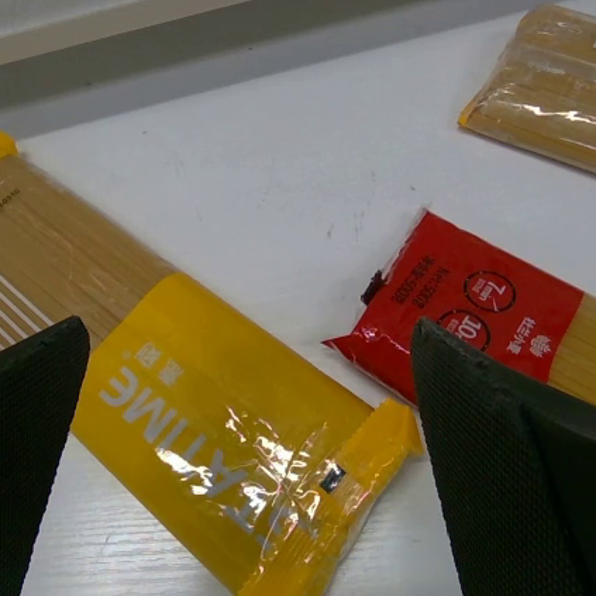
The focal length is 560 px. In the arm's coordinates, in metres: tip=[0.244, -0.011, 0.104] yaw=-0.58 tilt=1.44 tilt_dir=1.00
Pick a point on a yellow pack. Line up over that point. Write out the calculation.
Yellow pack: at (262, 462)
Where the gripper would land: (274, 411)
Gap right in the picture ≈ -0.005 m
Gap up in the picture ≈ -0.019 m
Picture right, in the arm's axes = (cos(yaw), sin(yaw)) = (cos(-0.58), sin(-0.58)) = (0.836, -0.548)
Picture up, in the arm's axes = (-sin(yaw), cos(yaw)) = (0.548, 0.836)
Move = gap right * picture right + gap up * picture up = -0.005 * (0.836, -0.548) + (-0.019) * (0.548, 0.836) = (-0.015, -0.013) m
Goal = tip + move = (0.244, -0.011) + (-0.015, -0.013) = (0.229, -0.024) m
Distance to move = sqrt((-0.015)^2 + (-0.013)^2) = 0.01985 m
Lined up already (within 0.02 m)? 0.01985 < 0.02, so yes
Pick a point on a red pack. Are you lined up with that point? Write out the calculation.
Red pack: at (491, 299)
Where the gripper would land: (274, 411)
Gap right in the picture ≈ 0.088 m
Gap up in the picture ≈ 0.041 m
Picture right, in the arm's axes = (cos(yaw), sin(yaw)) = (cos(-0.58), sin(-0.58)) = (0.836, -0.548)
Picture up, in the arm's axes = (-sin(yaw), cos(yaw)) = (0.548, 0.836)
Move = gap right * picture right + gap up * picture up = 0.088 * (0.836, -0.548) + 0.041 * (0.548, 0.836) = (0.096, -0.014) m
Goal = tip + move = (0.244, -0.011) + (0.096, -0.014) = (0.340, -0.025) m
Distance to move = sqrt(0.096^2 + (-0.014)^2) = 0.097 m
Lined up (within 0.02 m)? 0.097 >= 0.02, so no
